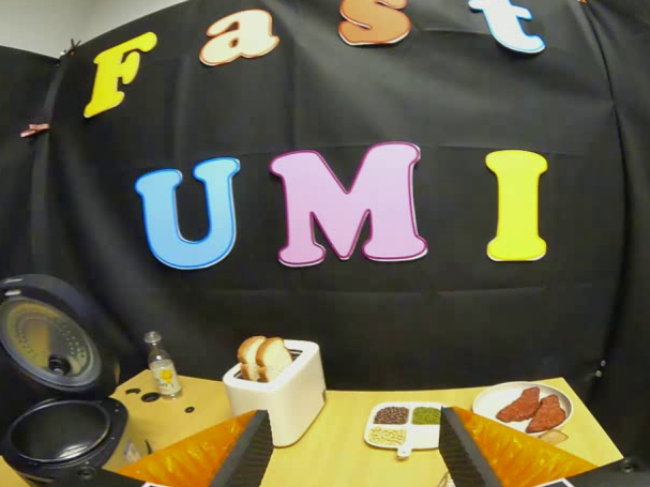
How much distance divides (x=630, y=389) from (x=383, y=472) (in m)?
0.768

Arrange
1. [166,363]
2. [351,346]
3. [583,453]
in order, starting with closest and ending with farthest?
[583,453]
[166,363]
[351,346]

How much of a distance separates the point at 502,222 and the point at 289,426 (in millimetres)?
687

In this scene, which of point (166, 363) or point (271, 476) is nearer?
point (271, 476)

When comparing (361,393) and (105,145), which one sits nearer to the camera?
(361,393)

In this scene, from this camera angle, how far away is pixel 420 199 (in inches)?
30.40

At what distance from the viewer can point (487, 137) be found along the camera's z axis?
744 millimetres

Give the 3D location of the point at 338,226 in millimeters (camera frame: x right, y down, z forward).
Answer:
(32, -45, 799)

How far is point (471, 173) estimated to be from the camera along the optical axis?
2.473 feet

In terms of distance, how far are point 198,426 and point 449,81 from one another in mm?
1071

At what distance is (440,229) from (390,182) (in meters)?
0.171

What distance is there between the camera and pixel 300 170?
2.631 ft

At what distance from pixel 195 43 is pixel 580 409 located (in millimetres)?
1404

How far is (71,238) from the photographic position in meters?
0.887

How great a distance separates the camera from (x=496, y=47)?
72.4 centimetres

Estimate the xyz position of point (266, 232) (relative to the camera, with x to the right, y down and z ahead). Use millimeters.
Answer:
(-142, -30, 820)

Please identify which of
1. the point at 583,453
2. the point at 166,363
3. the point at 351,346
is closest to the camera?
the point at 583,453

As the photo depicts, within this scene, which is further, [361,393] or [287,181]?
[287,181]

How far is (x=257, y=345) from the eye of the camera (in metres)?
0.563

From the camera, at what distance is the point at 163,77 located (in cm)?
82.6

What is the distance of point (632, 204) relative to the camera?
0.661m

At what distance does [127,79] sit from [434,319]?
119.1cm

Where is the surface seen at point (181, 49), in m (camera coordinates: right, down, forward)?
(-0.445, -0.664, 0.815)
